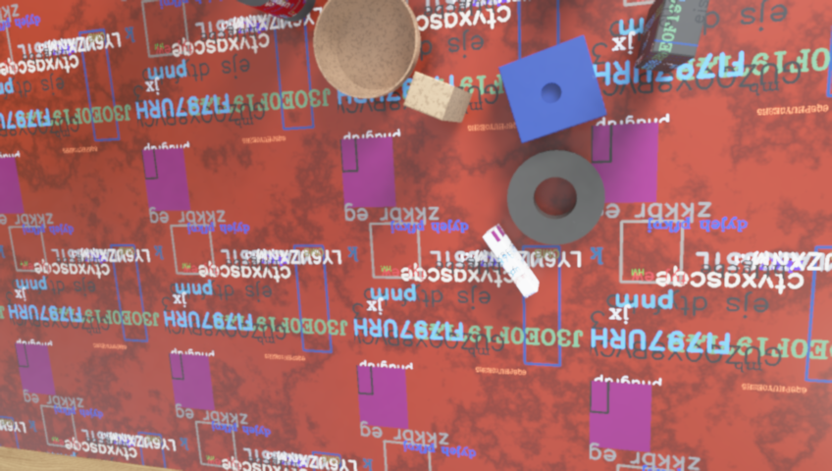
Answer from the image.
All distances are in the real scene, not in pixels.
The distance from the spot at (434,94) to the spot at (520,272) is 15 centimeters.
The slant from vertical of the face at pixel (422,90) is 90 deg.
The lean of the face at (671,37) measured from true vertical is 90 deg.
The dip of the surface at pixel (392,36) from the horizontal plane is 0 deg.
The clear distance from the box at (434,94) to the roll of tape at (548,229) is 6 centimeters.
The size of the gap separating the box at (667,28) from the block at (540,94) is 3 centimeters.
